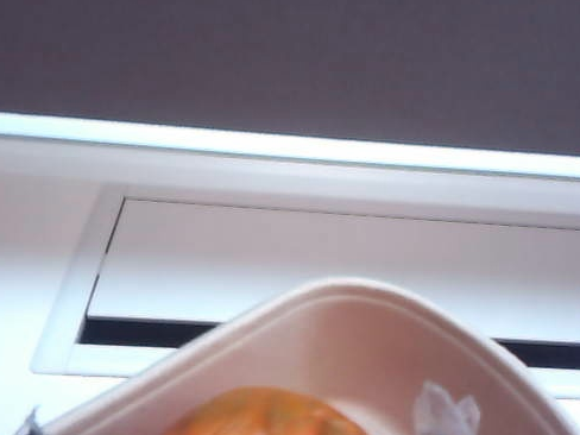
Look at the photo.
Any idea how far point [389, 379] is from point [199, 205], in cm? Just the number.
14.0
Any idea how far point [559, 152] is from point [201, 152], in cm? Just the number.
20.5
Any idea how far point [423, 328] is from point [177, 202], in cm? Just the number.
15.2
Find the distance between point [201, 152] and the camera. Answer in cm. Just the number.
31.7
